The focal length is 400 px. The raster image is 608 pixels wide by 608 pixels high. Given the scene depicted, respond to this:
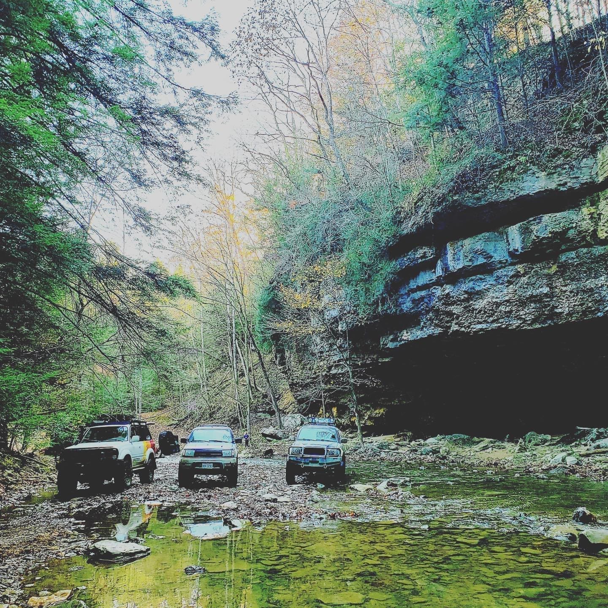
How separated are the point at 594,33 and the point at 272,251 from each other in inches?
735

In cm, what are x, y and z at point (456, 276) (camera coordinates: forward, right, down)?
(1667, 628, -112)

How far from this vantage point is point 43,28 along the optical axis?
16.8ft

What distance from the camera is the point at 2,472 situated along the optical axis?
12.5m

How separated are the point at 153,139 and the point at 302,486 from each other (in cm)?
942

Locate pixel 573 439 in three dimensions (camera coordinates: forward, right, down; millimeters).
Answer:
(15094, 10069, 5054)

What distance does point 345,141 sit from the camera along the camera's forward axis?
2464 cm

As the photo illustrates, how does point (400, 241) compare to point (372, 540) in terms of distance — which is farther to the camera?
point (400, 241)

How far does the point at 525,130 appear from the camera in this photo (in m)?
15.1

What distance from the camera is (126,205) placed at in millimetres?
7570

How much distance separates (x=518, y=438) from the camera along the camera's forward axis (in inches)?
677

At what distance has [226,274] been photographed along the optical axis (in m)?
28.2

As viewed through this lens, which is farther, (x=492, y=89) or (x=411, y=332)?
(x=411, y=332)

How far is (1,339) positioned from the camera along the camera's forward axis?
6.64 metres

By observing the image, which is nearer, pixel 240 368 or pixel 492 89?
pixel 492 89

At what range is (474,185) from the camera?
1550cm

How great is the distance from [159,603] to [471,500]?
7005 mm

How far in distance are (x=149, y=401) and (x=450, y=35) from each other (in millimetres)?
15896

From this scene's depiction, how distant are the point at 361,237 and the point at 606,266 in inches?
379

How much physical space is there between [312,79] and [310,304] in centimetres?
1190

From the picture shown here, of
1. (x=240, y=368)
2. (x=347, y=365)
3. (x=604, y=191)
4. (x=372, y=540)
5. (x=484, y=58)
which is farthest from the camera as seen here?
(x=240, y=368)

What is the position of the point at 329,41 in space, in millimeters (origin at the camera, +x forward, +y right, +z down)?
(22141, 1423, -14399)

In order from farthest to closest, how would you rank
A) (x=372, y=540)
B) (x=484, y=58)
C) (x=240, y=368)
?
(x=240, y=368) → (x=484, y=58) → (x=372, y=540)
